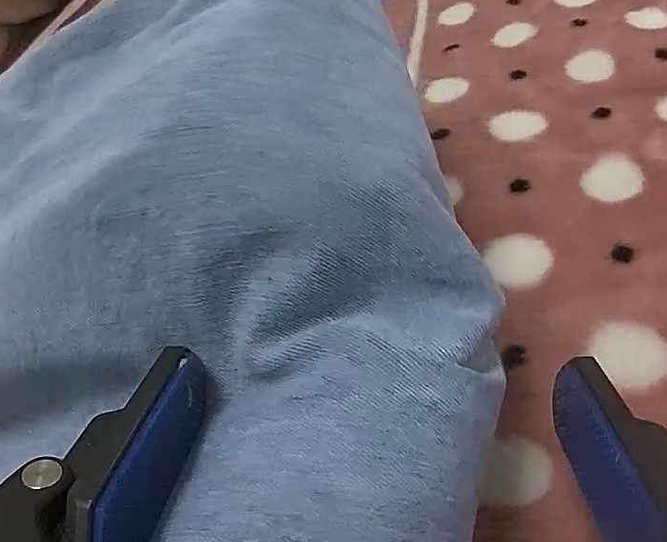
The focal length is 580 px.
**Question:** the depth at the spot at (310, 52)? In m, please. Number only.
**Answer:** 0.138

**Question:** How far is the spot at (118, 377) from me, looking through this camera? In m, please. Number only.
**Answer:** 0.122

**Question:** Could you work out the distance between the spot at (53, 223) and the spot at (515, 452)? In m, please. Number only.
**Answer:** 0.120

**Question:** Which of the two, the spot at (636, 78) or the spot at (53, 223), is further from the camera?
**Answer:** spot at (636, 78)

